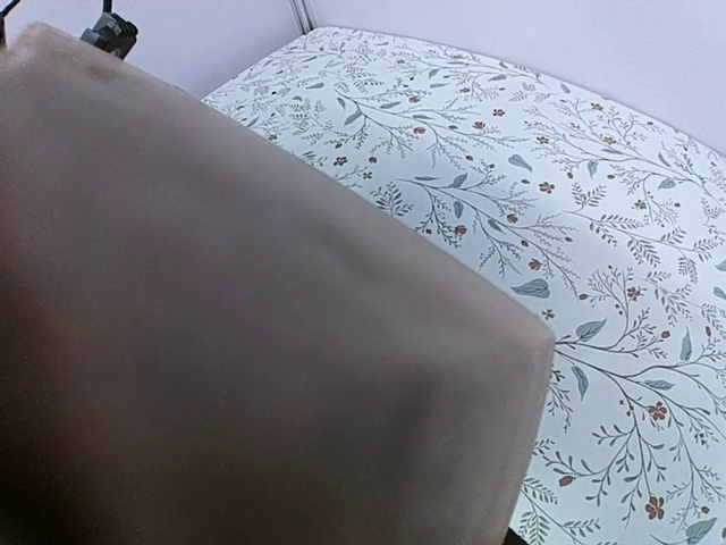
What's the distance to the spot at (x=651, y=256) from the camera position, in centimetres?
30
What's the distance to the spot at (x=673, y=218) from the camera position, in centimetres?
31
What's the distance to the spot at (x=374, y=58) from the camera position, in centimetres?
59
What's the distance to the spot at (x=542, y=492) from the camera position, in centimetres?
22
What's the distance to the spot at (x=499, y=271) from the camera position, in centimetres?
33
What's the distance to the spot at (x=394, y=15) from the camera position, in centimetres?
60
